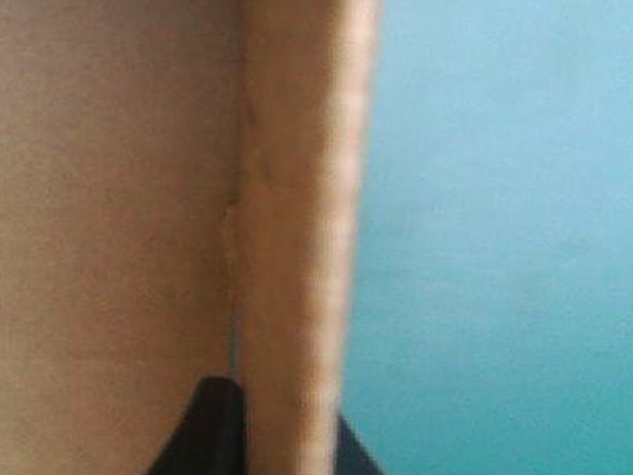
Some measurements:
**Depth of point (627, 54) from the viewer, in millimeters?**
176

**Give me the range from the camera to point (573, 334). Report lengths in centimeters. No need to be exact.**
19

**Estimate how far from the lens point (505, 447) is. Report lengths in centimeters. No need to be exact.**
19

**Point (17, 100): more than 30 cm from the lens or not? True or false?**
False.

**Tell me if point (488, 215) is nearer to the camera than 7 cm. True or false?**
False.

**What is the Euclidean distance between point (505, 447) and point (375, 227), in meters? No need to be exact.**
0.06

